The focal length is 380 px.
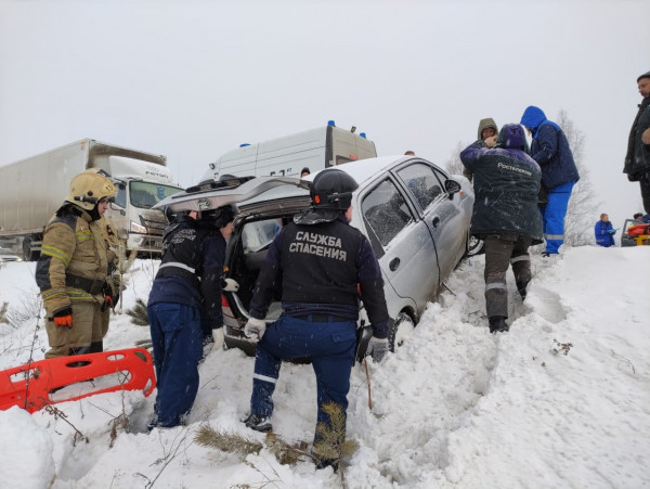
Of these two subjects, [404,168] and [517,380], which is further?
[404,168]

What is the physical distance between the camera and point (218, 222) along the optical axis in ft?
10.4

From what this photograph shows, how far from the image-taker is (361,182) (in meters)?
3.40

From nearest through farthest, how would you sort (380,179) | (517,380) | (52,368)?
(517,380)
(52,368)
(380,179)

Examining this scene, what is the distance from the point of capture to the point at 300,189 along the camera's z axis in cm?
320

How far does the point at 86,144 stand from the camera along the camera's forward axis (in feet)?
38.3

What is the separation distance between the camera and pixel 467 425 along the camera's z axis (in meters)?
2.17

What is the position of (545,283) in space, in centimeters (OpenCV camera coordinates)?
(200, 35, 346)

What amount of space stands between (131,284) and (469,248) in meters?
7.26

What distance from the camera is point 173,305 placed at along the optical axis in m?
2.93

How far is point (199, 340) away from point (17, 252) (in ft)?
53.0

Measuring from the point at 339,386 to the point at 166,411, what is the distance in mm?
1336

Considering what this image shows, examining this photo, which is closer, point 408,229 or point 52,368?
point 52,368

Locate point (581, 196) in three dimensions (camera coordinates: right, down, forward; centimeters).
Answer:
(1322, -246, 1975)

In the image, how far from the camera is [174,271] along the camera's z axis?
3016 millimetres

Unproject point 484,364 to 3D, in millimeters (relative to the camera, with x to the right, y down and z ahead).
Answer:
(1215, 914, 2910)

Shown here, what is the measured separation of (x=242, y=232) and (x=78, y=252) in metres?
1.50

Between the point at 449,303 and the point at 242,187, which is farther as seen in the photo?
the point at 449,303

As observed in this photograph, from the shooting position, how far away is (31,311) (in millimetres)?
7734

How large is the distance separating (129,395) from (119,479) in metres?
1.15

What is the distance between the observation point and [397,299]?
10.8ft

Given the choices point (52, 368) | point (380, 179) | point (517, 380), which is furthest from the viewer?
point (380, 179)

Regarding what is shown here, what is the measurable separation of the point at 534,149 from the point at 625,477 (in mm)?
3936
